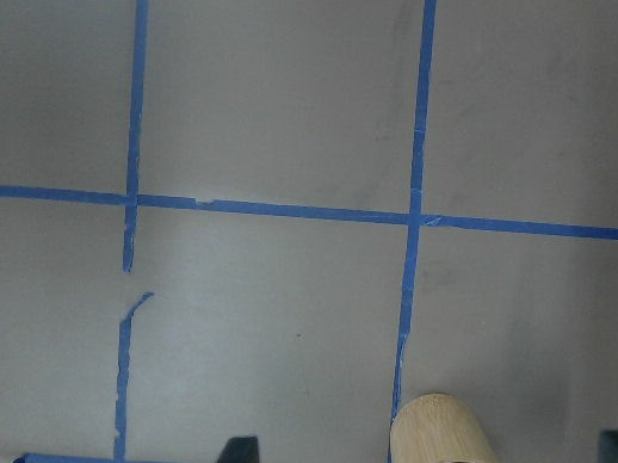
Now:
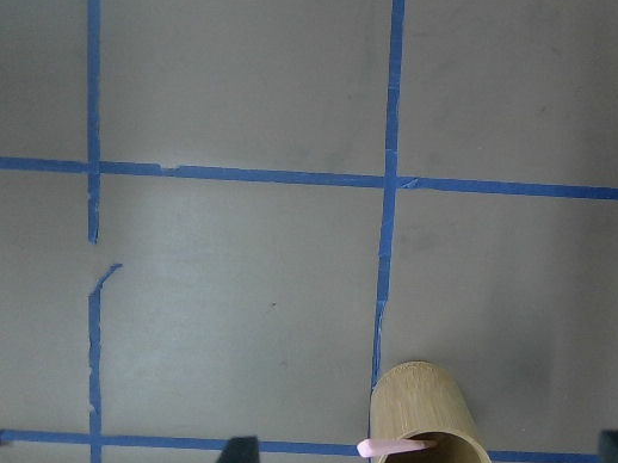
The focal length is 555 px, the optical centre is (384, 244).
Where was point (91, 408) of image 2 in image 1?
[116, 434]
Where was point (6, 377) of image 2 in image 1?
[35, 401]
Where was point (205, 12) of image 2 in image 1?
[244, 57]
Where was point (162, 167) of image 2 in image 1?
[197, 201]
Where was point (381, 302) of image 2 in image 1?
[403, 335]
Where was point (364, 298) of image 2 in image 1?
[386, 331]
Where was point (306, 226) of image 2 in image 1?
[332, 259]
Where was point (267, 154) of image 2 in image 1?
[298, 191]
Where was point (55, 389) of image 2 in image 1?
[82, 414]
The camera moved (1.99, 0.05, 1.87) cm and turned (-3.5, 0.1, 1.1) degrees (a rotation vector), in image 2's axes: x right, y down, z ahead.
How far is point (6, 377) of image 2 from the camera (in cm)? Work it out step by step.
In image 1: (35, 401)
Lens distortion: small
Without the rotation = (35, 401) rotated by (3.5, -0.1, -1.1) degrees = (42, 372)
Disparity in x = 42 - 6 = 36 px
Pixels from centre = 42 - 384 = -342 px
Depth = (focal length × move right - pixels from centre × move ahead) / disparity = (555 × 1.99 - (-342) × 1.87) / 36 = (1104.45 - (-639.54)) / 36 = 1743.99 / 36 = 48.4 cm
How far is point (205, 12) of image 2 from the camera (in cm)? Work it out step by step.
In image 1: (244, 57)
Lens distortion: small
Without the rotation = (244, 57) rotated by (3.5, -0.1, -1.1) degrees = (236, 21)
Disparity in x = 236 - 205 = 31 px
Pixels from centre = 236 - 384 = -148 px
Depth = (focal length × move right - pixels from centre × move ahead) / disparity = (555 × 1.99 - (-148) × 1.87) / 31 = (1104.45 - (-276.76)) / 31 = 1381.21 / 31 = 44.6 cm
